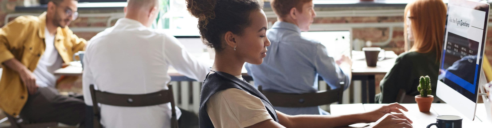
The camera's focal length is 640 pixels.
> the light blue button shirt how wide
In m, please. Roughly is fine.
Around 0.5 m, I'd say.
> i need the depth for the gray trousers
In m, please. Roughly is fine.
Roughly 4.0 m.
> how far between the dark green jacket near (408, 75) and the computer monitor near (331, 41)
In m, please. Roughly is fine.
Somewhere around 0.8 m.
